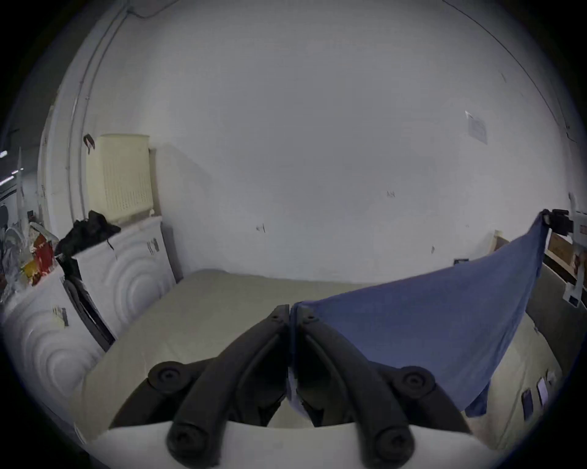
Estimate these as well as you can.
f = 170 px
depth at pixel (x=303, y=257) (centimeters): 89.3
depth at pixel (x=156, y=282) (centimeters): 75.8
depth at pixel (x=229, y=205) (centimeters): 85.6
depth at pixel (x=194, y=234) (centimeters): 94.2
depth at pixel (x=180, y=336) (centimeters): 47.7
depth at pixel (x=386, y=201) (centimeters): 74.9
